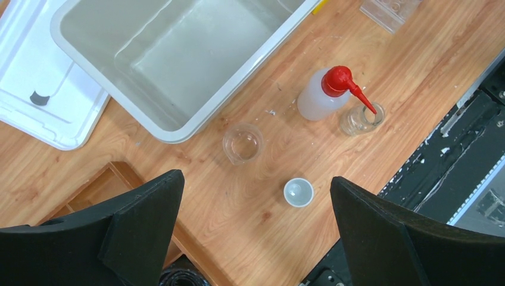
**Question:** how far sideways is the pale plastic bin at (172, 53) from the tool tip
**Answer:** Left: 14.9 cm.

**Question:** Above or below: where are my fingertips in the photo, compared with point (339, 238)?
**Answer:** Above.

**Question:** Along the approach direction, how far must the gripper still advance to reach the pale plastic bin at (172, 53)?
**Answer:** 31.9 cm.

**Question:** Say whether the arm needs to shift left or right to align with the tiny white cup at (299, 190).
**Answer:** Right.

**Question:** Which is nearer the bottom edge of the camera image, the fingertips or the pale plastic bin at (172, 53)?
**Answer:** The fingertips.

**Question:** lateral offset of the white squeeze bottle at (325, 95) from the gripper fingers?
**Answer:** Right: 8.5 cm.

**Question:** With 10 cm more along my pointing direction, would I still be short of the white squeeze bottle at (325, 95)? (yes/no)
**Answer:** Yes.

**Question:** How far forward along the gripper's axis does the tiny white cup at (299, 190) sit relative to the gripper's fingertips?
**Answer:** 12.8 cm.

